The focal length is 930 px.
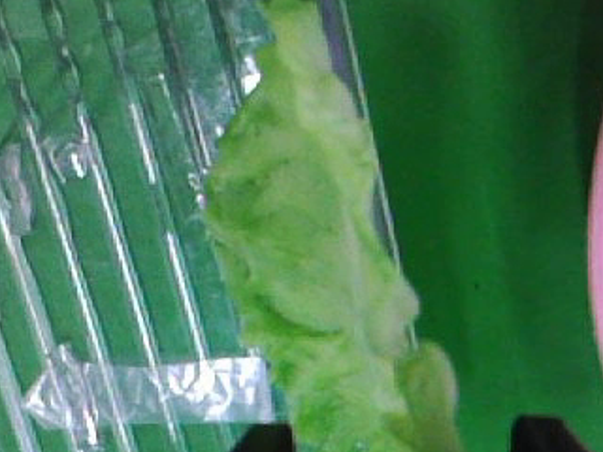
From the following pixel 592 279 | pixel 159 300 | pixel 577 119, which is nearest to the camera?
pixel 592 279

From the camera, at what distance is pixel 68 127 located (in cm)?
20.1

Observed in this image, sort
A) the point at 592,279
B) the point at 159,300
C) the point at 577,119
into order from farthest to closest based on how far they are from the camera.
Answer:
the point at 159,300
the point at 577,119
the point at 592,279

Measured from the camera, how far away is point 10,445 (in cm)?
22.0

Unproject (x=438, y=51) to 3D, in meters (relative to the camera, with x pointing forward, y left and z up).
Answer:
(0.187, -0.028, 0.035)

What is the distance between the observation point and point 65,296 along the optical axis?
21.0 cm

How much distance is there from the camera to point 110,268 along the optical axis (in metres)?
0.21

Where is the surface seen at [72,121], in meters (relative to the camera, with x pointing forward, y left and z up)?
(0.201, 0.047, 0.022)

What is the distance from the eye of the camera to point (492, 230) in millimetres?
194

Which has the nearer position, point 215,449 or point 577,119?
point 577,119

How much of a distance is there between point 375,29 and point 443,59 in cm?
1.5

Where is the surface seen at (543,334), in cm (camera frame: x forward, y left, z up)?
(19.8, -5.3, -2.4)

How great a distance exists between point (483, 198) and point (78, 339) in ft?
0.31

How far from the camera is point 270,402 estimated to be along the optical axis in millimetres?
209

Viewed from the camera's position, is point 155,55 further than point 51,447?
No

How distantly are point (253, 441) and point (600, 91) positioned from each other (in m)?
0.11

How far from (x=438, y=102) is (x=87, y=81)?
0.07m

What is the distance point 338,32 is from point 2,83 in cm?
7.0

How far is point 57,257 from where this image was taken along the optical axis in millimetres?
208

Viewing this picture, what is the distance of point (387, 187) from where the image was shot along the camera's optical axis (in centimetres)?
19.5

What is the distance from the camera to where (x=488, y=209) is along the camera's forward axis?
19.3 cm
